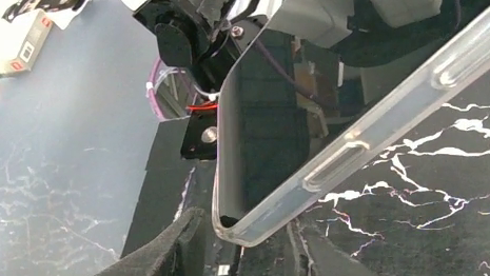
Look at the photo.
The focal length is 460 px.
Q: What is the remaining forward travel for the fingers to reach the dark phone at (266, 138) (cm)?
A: 0.7cm
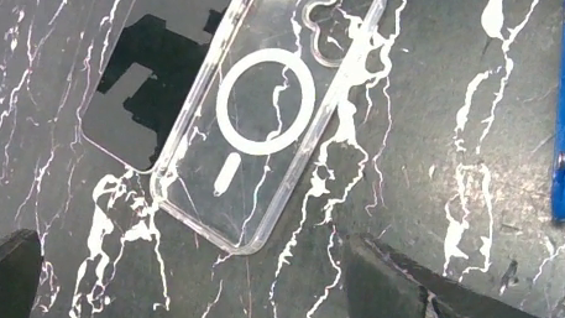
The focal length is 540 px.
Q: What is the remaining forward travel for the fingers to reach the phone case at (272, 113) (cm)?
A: 12.1cm
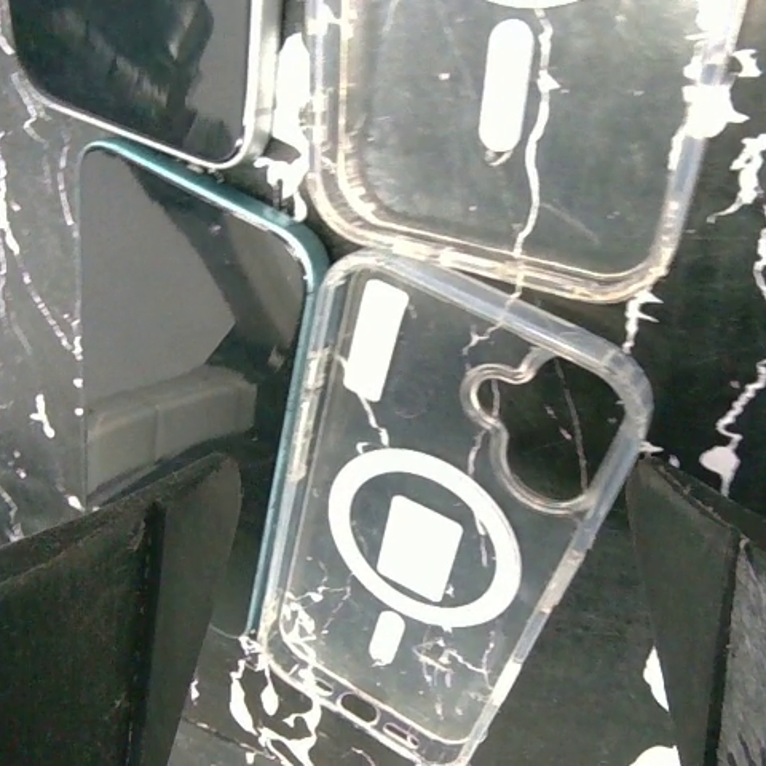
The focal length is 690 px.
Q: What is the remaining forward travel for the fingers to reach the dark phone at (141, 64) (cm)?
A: 7.1cm
